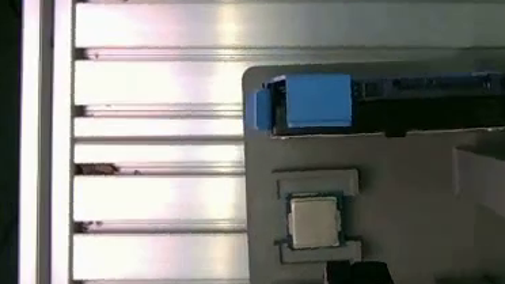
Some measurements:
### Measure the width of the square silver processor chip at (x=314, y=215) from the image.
3.4cm

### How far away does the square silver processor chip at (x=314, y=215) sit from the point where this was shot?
35.1cm

